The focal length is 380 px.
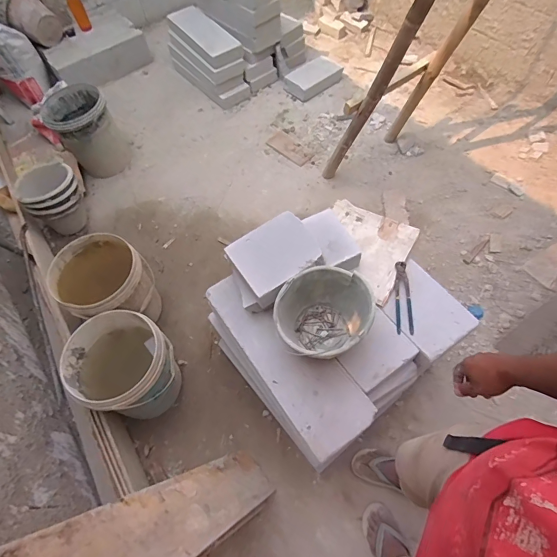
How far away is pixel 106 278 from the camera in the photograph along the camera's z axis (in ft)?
4.523

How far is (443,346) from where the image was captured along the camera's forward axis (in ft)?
3.448

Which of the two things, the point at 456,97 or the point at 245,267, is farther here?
the point at 456,97

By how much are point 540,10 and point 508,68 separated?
0.289 meters

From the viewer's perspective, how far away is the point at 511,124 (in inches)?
81.66

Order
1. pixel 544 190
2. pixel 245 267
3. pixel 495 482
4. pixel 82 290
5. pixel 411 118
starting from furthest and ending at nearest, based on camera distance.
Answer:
pixel 411 118, pixel 544 190, pixel 82 290, pixel 245 267, pixel 495 482

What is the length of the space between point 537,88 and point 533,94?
3.2 centimetres

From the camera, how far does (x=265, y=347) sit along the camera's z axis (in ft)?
3.566

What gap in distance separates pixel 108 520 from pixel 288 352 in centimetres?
55.9

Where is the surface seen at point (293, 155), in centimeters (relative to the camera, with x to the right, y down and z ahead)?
(8.0, -66.7, 206.1)

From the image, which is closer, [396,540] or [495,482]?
[495,482]

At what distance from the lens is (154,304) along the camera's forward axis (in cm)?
158.8

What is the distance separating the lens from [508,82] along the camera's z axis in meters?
2.190

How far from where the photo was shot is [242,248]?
1.084m

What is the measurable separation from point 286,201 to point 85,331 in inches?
43.63

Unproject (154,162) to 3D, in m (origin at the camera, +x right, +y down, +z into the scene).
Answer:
(-0.699, -0.654, 2.132)

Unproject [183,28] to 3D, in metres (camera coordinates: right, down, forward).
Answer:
(-0.563, -1.484, 2.252)

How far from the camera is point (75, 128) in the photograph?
182.9 cm

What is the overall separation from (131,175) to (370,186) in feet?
4.231

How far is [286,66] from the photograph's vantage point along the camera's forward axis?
2326 millimetres

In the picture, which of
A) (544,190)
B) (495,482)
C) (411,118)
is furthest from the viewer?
(411,118)

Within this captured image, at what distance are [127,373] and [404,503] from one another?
1.017 metres
